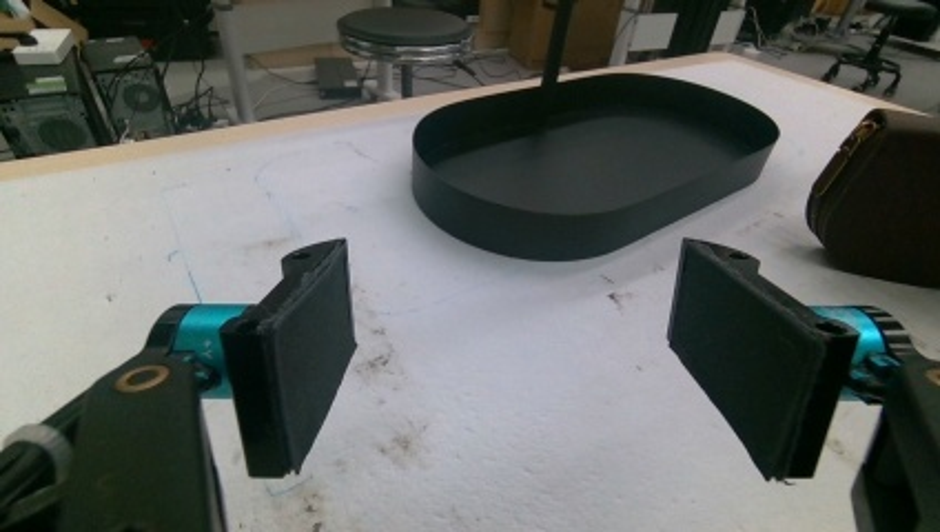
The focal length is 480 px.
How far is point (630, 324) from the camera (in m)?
0.225
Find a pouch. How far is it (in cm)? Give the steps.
Location: (872, 207)
Opposite edges: (873, 109), (873, 275)
Apparent span = 275 − 109 = 166 px
Physical span ≈ 9.1 cm
Depth = focal length × physical span / apparent span = 480 × 9.1 / 166 = 26.3 cm
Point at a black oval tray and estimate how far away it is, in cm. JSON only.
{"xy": [557, 171], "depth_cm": 33.9}
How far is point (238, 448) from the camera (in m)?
0.164
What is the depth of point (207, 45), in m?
2.168
